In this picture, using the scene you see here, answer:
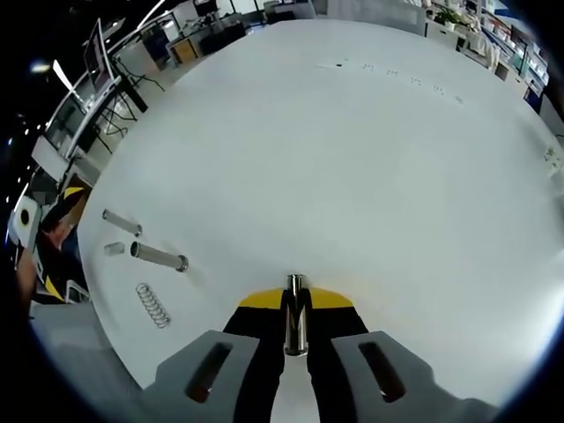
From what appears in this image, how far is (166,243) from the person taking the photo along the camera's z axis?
0.533 feet

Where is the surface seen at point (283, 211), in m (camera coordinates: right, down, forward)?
(-0.005, 0.003, 0.152)

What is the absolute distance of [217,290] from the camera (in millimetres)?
134

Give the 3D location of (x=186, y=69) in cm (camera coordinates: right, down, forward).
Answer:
(-218.1, -291.6, 264.4)

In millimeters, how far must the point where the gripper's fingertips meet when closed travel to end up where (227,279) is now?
55

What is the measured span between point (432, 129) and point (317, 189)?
0.544 ft

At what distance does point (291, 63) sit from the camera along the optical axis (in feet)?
0.914

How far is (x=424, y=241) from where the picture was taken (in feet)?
0.387

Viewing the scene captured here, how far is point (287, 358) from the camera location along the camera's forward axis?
0.102 meters

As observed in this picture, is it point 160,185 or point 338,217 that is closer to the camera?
point 338,217

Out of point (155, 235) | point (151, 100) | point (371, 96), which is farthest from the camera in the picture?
point (151, 100)

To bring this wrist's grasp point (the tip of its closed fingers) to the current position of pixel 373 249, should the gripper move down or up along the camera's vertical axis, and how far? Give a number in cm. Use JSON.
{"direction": "up", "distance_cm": 3.1}

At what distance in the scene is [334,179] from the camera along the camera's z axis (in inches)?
6.12

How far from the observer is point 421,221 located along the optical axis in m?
0.125

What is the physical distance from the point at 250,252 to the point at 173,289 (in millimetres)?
91

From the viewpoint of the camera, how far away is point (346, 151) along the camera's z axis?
0.166 m

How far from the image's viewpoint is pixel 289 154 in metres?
0.176

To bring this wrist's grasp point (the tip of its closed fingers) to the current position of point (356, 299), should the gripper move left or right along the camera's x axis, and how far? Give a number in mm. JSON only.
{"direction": "right", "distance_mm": 42}

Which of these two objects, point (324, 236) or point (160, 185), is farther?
point (160, 185)

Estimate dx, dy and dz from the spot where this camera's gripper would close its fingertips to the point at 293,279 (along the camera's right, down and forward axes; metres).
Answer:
(-0.001, -0.012, -0.004)

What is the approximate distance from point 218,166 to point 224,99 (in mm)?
155

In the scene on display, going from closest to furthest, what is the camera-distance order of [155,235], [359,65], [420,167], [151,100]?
1. [420,167]
2. [155,235]
3. [359,65]
4. [151,100]

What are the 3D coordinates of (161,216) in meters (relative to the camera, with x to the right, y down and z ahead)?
(-0.148, 0.010, 0.179)

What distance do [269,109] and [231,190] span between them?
0.122m

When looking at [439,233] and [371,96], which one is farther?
[371,96]

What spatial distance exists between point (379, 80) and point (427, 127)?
0.378 feet

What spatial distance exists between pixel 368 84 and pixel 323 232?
0.756 feet
